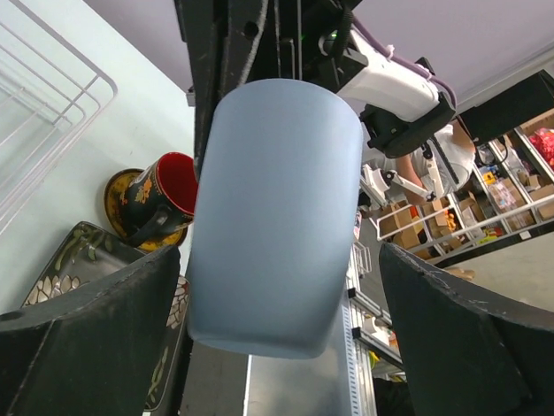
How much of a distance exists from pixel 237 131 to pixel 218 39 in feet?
0.246

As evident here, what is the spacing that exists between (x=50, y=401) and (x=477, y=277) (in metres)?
4.311

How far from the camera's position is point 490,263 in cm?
361.3

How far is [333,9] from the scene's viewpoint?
0.893ft

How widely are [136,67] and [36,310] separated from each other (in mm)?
732

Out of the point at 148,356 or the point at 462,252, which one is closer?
the point at 148,356

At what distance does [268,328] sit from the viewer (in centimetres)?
11.3

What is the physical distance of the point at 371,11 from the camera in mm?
696

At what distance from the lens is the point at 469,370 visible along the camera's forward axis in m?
0.077

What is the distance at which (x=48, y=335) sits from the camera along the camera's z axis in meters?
0.068

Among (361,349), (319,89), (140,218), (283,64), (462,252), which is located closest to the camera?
(319,89)

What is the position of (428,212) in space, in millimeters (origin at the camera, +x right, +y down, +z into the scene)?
(1658, 49, 3765)

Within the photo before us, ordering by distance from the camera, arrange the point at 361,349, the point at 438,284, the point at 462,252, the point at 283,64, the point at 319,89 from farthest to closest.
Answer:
1. the point at 462,252
2. the point at 361,349
3. the point at 283,64
4. the point at 319,89
5. the point at 438,284

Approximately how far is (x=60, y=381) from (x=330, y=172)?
0.104 m

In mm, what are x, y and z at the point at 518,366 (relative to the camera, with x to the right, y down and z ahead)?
(43, 28, 61)

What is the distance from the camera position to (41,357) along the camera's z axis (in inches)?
2.61

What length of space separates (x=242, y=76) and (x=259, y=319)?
4.89 inches

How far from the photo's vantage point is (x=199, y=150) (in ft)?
0.580

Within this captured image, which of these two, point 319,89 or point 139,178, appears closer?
point 319,89

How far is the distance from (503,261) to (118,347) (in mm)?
4233

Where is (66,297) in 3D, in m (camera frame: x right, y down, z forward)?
(-0.055, 0.023, 0.090)

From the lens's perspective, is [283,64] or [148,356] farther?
[283,64]

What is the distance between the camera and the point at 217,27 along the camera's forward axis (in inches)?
7.19
